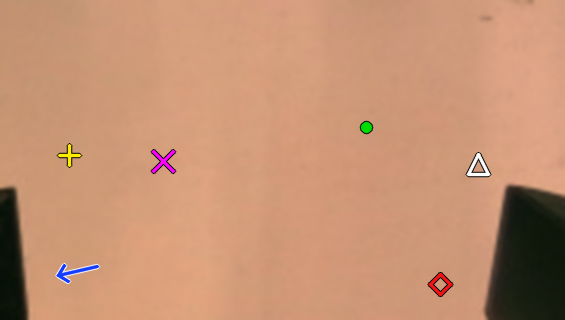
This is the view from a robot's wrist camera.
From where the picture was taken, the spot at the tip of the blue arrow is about 10 inches away.
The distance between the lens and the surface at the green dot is 11 inches.
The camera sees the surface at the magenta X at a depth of 10 inches.
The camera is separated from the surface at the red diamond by 11 inches.
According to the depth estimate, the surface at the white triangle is 11 inches from the camera.
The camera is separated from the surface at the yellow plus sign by 10 inches.
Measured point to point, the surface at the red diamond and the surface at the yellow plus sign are 7 inches apart.
